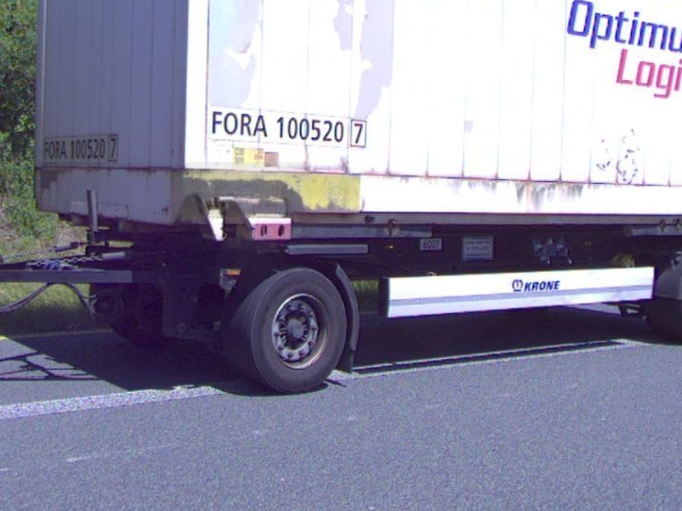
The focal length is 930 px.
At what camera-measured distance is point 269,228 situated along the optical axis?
7634 millimetres

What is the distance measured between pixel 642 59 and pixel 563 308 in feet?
11.3

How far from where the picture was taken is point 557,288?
881 centimetres

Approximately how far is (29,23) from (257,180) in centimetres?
230

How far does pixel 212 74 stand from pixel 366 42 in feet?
4.53

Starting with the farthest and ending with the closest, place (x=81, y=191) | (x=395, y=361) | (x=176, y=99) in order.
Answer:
(x=176, y=99) > (x=395, y=361) > (x=81, y=191)

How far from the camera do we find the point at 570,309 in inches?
458

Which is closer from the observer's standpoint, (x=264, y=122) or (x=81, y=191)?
(x=81, y=191)

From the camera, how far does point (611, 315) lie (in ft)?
36.9

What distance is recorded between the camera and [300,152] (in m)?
6.67

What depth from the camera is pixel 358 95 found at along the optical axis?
22.5ft

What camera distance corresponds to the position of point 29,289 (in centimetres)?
552

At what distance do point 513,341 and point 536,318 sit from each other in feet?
5.87

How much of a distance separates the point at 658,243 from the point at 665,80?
1.94 meters

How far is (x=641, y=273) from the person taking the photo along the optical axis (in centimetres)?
968

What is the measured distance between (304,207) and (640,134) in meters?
3.98

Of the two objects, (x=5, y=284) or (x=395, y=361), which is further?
(x=395, y=361)

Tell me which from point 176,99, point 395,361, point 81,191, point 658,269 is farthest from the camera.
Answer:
point 658,269

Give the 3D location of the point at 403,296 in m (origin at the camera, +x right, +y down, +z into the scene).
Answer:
(0.46, 0.30, 7.47)

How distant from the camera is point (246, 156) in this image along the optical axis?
7179mm

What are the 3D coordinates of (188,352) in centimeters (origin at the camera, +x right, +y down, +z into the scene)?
(-131, 79, 788)

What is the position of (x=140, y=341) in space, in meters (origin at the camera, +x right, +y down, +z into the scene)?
(-1.80, 0.75, 8.18)

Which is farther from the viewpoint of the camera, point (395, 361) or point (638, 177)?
point (638, 177)
